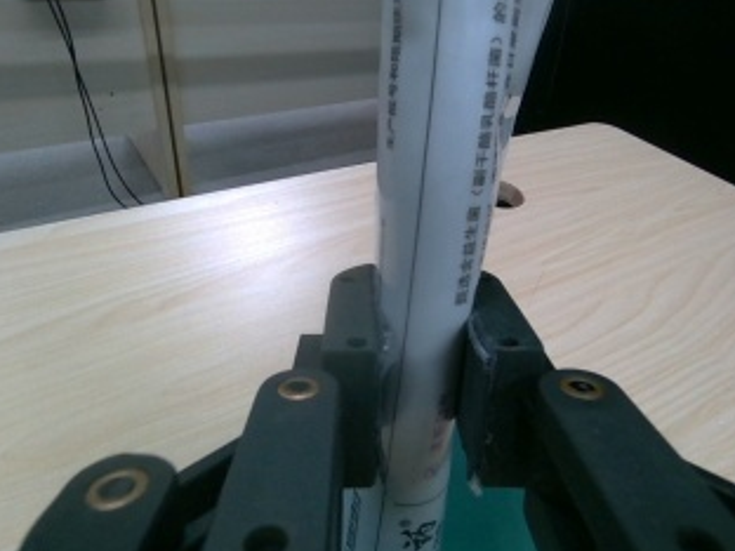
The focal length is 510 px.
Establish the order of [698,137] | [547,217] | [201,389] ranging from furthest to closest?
[698,137] → [547,217] → [201,389]

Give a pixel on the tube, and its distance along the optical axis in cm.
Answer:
[441, 229], 7.8 cm

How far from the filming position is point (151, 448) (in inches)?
9.03

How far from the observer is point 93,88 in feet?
4.12

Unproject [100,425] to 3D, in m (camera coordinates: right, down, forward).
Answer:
(-0.124, 0.070, 0.235)

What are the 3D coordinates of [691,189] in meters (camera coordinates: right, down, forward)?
(0.311, -0.082, 0.490)

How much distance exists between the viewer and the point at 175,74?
4.429 feet

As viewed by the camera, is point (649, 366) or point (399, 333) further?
point (649, 366)

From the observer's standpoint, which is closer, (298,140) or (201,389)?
(201,389)

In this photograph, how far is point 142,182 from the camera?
5.407ft

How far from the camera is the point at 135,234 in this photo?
0.35 metres

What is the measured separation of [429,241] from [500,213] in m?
0.36

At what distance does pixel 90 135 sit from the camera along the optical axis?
4.317ft

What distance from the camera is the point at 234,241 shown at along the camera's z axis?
0.35 metres

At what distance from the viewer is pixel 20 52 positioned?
112.4 cm

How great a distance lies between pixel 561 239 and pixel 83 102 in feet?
4.19

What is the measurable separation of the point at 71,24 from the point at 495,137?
1.39 metres

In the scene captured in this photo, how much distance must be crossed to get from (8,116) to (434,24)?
4.753 ft

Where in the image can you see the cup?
[488, 519]
